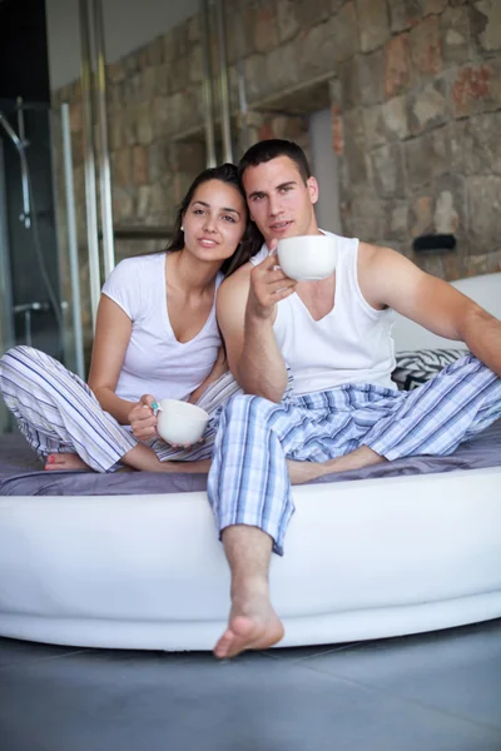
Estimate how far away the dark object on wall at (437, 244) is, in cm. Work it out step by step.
Edge pixels: (412, 245), (456, 241)
Actual size ≈ 20.2 cm
Size in the image = sqrt((456 - 412)^2 + (245 - 241)^2) = 44 px
Focal length ≈ 940 px
Depth = focal length * actual size / size in the image = 940 * 20.2 / 44 = 431.5 cm
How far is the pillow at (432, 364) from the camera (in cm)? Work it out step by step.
Edge pixels: (400, 390), (460, 349)
Actual size ≈ 22.4 cm
Size in the image = sqrt((460 - 400)^2 + (390 - 349)^2) = 73 px
Depth = focal length * actual size / size in the image = 940 * 22.4 / 73 = 288.4 cm
